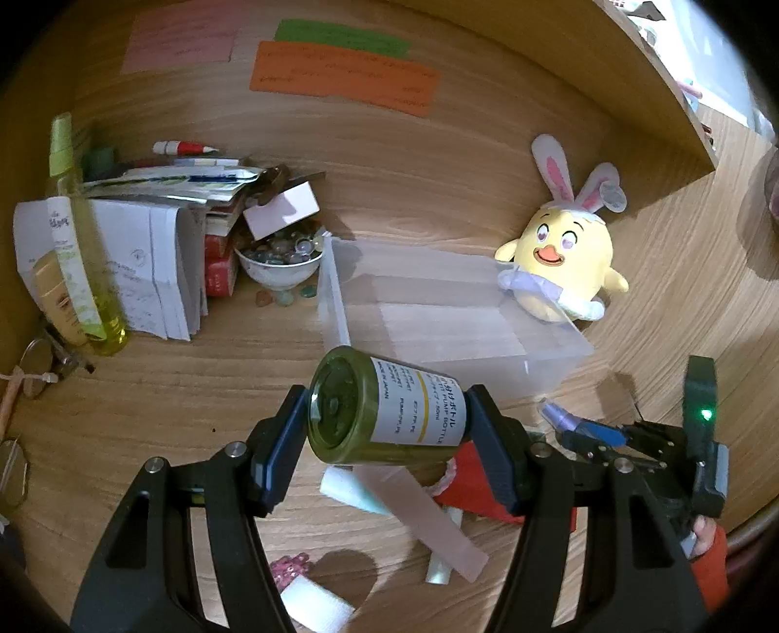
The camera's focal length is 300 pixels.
The green bottle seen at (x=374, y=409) is the goal; which way does the small box seen at (x=436, y=310) move relative to the camera: farther or closer?
Answer:
Closer
Relative to the orange note seen at (x=385, y=78), where is the small box seen at (x=436, y=310) along the camera's left/right, up/down and forward/back axes? [mm] No need to be exact.
Answer:
Right by 63 mm; down by 260 mm; forward by 110 mm
Say whether the green bottle appears up or down from the orange note in the image.
Answer:
Down
